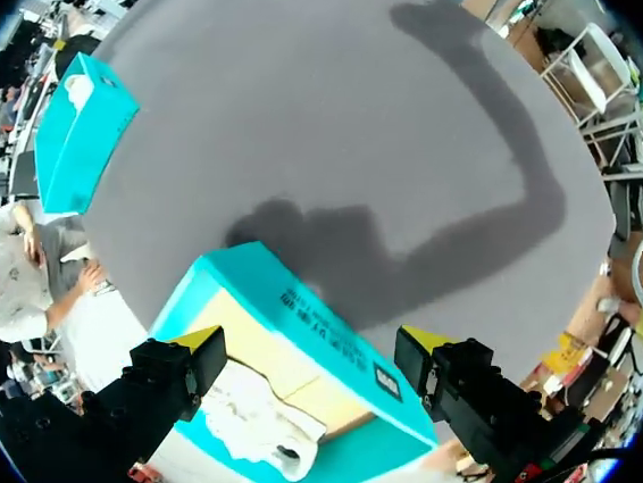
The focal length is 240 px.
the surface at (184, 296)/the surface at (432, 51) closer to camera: the surface at (184, 296)
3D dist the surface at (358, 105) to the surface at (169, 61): 42 centimeters
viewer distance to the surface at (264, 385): 34 centimeters
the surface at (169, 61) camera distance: 33 centimeters
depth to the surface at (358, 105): 30 centimeters
